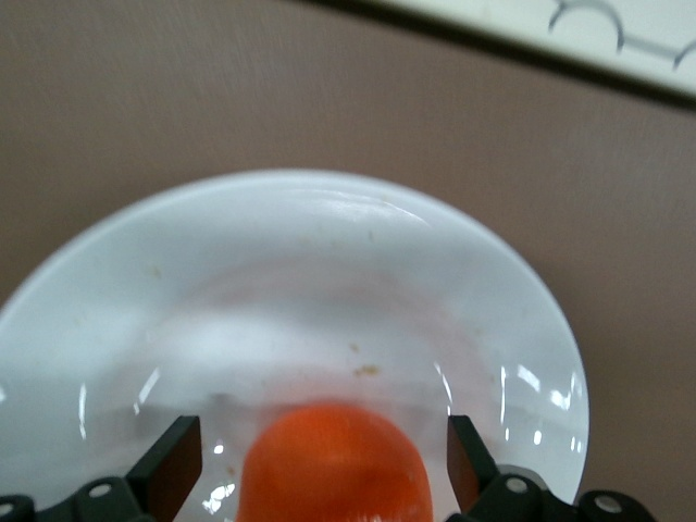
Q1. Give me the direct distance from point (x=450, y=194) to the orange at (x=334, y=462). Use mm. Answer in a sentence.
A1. The distance is about 109 millimeters.

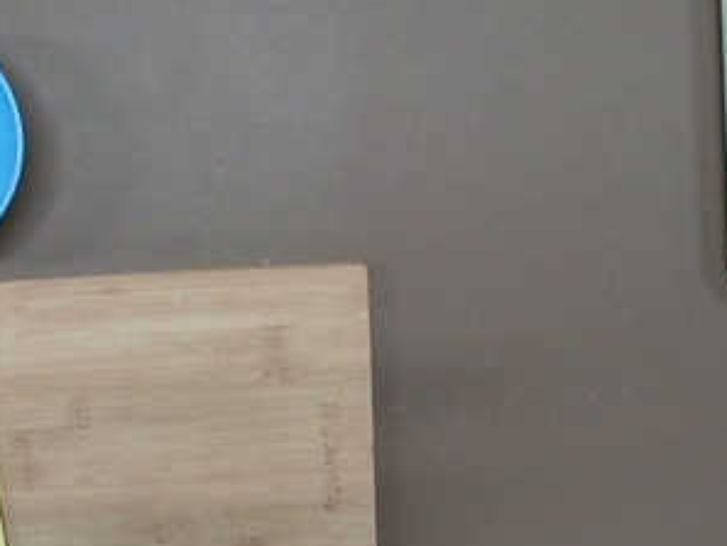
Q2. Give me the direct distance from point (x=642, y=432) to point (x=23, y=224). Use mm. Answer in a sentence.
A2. The distance is about 408 millimeters.

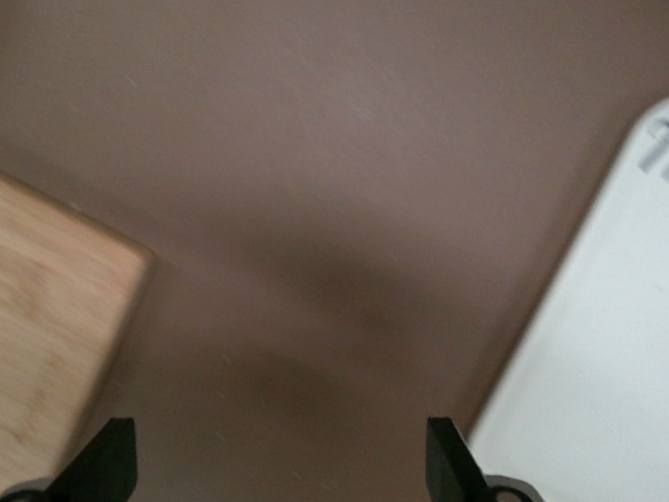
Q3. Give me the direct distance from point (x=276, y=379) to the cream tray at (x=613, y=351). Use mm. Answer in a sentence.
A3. The distance is about 209 millimeters.

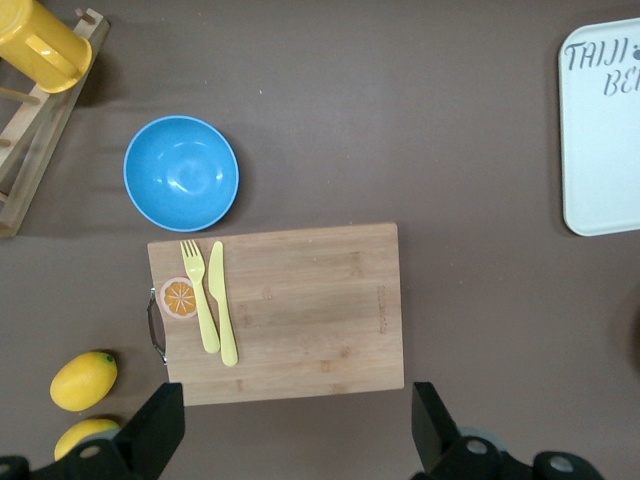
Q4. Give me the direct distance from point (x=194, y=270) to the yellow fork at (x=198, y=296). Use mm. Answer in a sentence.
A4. The distance is about 35 millimeters.

